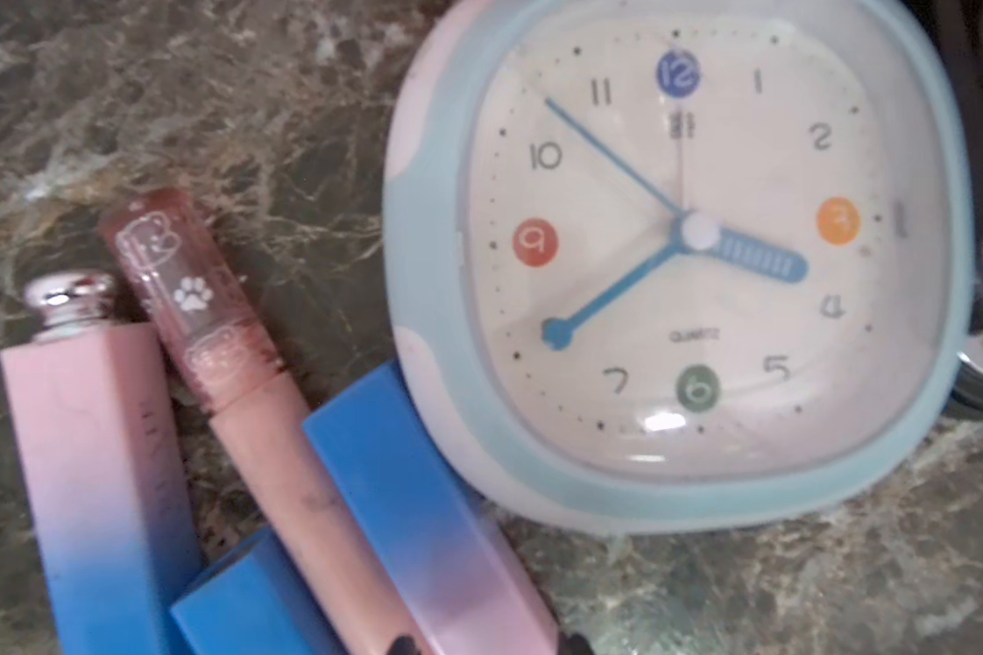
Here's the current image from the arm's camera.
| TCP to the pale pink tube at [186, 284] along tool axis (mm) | 38 |
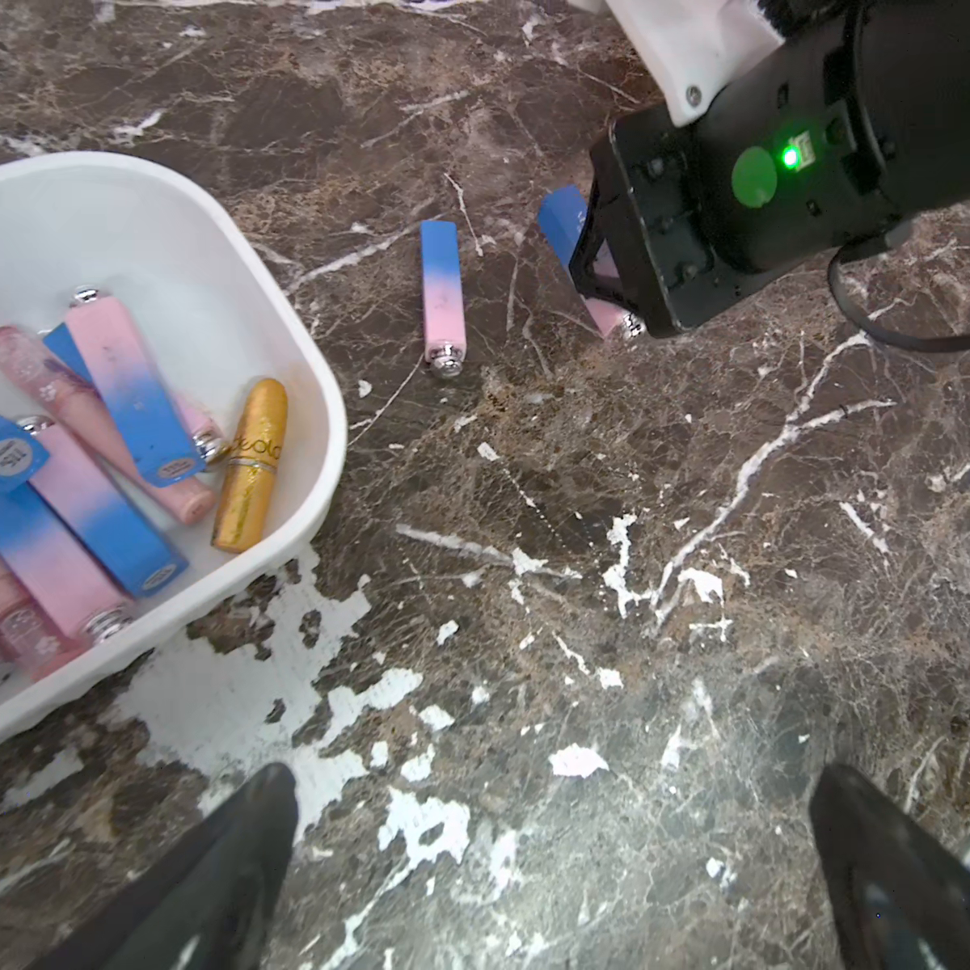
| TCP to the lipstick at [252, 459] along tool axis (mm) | 149 |
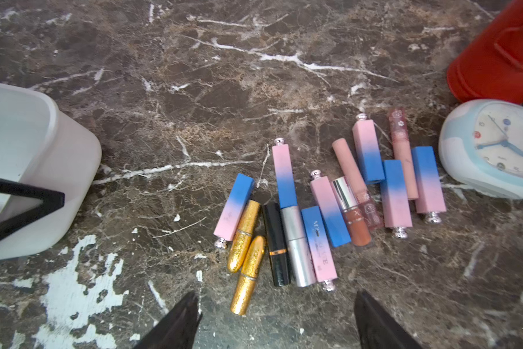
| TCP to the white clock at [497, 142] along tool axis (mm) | 138 |
